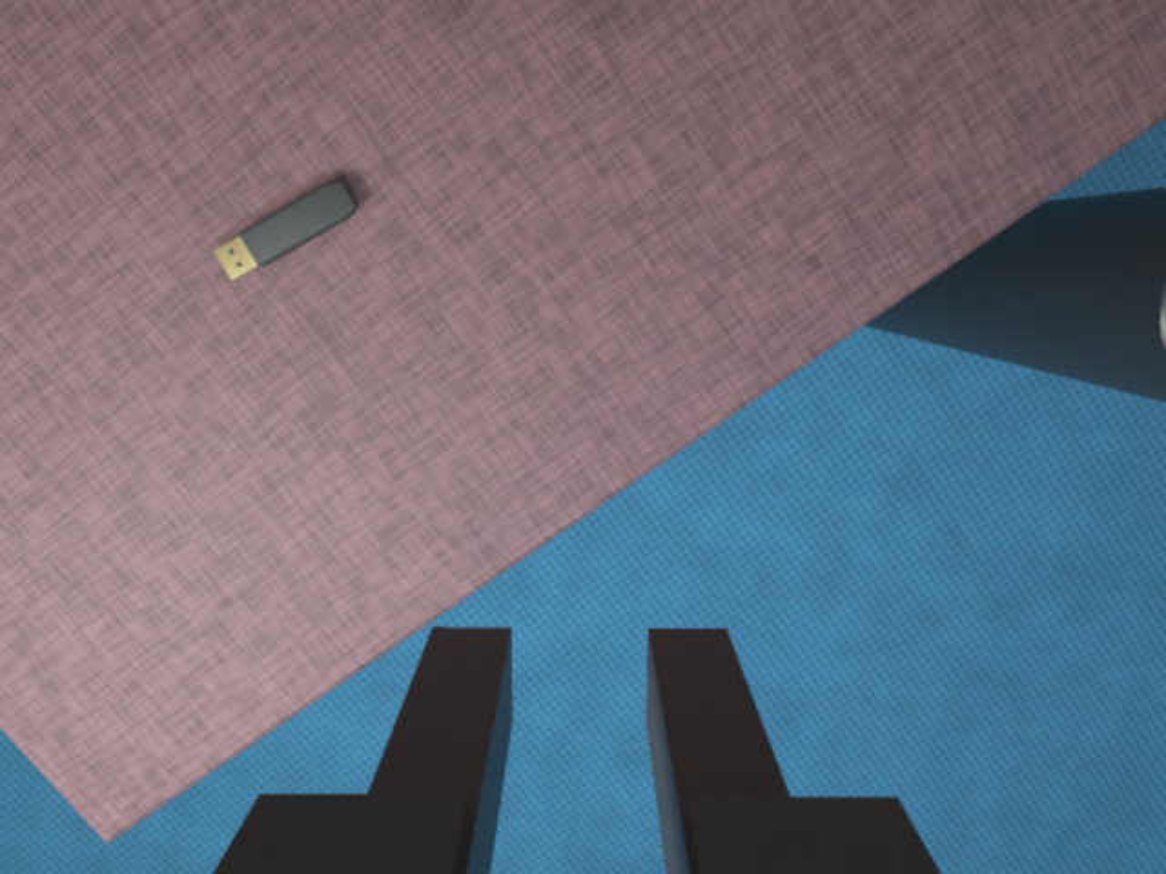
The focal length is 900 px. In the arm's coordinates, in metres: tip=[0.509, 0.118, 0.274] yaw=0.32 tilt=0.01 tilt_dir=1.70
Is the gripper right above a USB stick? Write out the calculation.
USB stick: pixel (288, 228)
Spot straight below the gripper: (579, 432)
Gap right in the picture ≈ -0.105 m
Gap up in the picture ≈ 0.077 m
Picture right, in the arm's axes = (cos(yaw), sin(yaw)) = (cos(0.32), sin(0.32)) = (0.949, 0.315)
Picture up, in the arm's axes = (-sin(yaw), cos(yaw)) = (-0.315, 0.949)
Move = gap right · picture right + gap up · picture up = -0.105 · (0.949, 0.315) + 0.077 · (-0.315, 0.949) = (-0.124, 0.040) m
Target = tip + move = (0.509, 0.118) + (-0.124, 0.040) = (0.385, 0.158) m
Length of the move = √((-0.124)² + 0.040²) = 0.130 m
Lined up (within 0.02 m)? 0.130 ≥ 0.02, so no
